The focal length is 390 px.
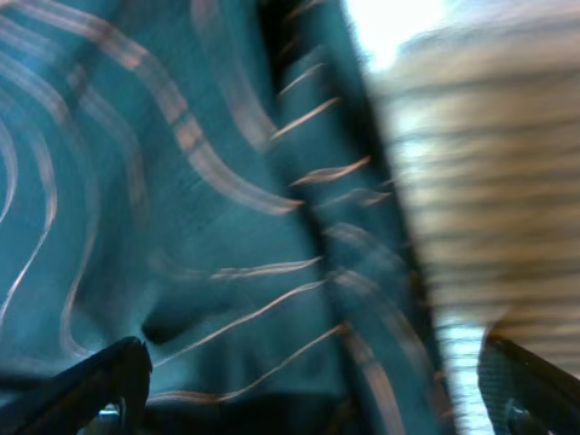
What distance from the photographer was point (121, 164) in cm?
10.2

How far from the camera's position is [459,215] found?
0.272 ft

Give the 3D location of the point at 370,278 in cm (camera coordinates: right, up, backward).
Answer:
(2.0, -1.5, -9.5)

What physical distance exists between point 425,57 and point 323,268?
5.3 centimetres

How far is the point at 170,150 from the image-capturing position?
0.097 m

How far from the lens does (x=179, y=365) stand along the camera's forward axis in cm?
11.8

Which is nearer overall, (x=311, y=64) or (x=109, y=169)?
(x=311, y=64)

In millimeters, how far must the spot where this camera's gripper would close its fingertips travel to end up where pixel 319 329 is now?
10

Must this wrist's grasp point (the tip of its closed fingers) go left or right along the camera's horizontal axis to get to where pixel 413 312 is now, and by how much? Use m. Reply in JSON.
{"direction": "right", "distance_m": 0.025}

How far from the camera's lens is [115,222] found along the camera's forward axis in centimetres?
10.8

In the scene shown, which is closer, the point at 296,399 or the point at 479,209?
the point at 479,209

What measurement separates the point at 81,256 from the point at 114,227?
16 mm

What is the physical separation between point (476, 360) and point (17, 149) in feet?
0.433

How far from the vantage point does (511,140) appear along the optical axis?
0.245ft

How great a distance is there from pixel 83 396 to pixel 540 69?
0.335 feet

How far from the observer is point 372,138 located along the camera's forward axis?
3.27 inches

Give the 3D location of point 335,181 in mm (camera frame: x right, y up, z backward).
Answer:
(10, 8, -88)

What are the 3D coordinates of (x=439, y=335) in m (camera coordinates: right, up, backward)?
(0.037, -0.029, -0.094)

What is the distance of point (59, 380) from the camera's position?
7.2cm

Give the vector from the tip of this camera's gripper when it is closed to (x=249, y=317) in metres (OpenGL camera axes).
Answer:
(-0.017, 0.007, -0.013)

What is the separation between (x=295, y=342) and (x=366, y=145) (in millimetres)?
56

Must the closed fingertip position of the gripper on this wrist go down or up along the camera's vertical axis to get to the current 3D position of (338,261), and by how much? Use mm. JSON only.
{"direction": "up", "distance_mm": 24}

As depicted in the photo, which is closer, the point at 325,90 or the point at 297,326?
the point at 325,90

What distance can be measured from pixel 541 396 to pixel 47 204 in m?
0.127

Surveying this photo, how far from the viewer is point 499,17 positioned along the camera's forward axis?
0.068 metres
